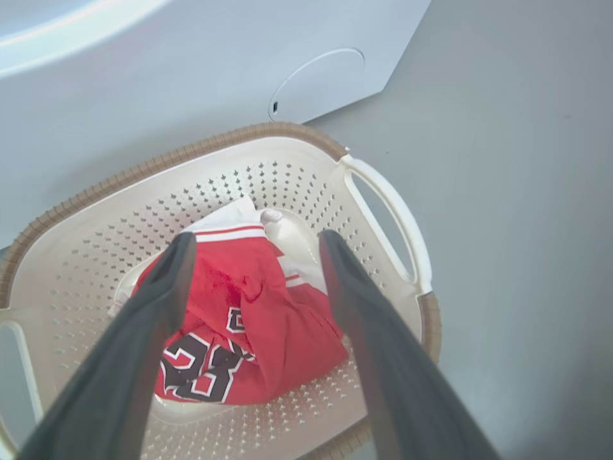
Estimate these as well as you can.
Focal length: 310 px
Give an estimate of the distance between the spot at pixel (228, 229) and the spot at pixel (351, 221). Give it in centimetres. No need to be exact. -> As the crow flies, the spot at pixel (228, 229) to the spot at pixel (351, 221) is 12 cm.
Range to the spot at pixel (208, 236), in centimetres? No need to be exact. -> From the lens, the spot at pixel (208, 236) is about 29 cm away.
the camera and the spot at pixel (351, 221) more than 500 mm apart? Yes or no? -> No
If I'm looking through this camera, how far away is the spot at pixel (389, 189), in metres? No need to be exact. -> The spot at pixel (389, 189) sits 0.23 m from the camera.
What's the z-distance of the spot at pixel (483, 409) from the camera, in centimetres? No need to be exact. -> Relative to the camera, the spot at pixel (483, 409) sits at a depth of 38 cm.
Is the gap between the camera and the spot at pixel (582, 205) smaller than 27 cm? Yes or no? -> No
